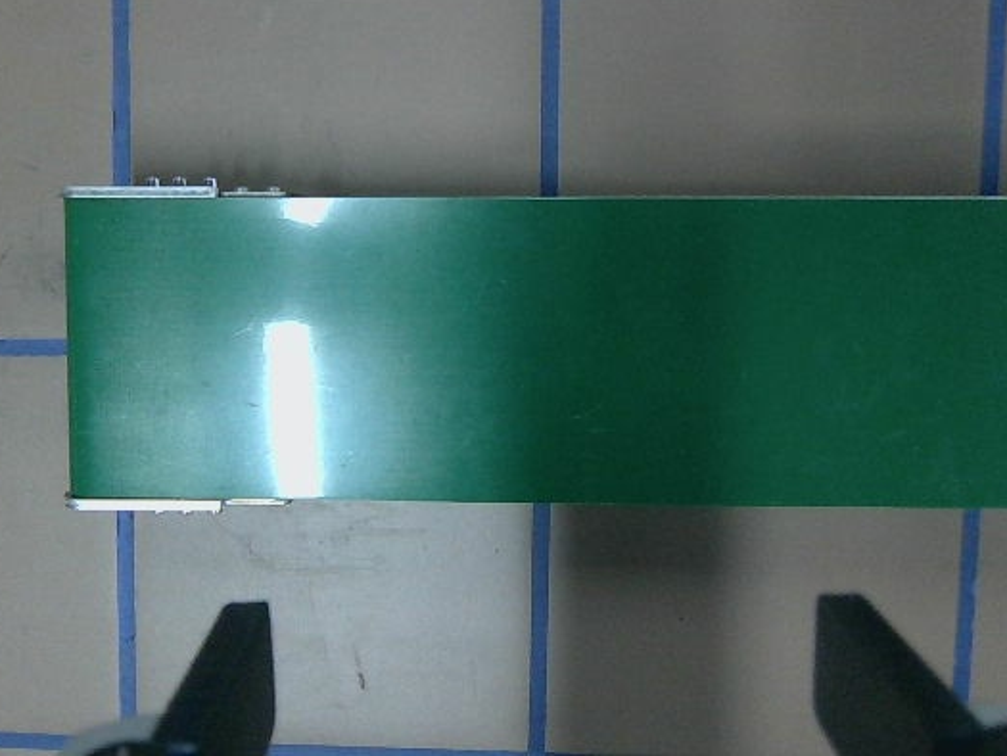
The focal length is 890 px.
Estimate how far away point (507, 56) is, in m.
0.49
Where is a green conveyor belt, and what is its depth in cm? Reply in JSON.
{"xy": [576, 346], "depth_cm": 43.1}
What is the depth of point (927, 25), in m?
0.49
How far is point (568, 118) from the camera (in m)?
0.49
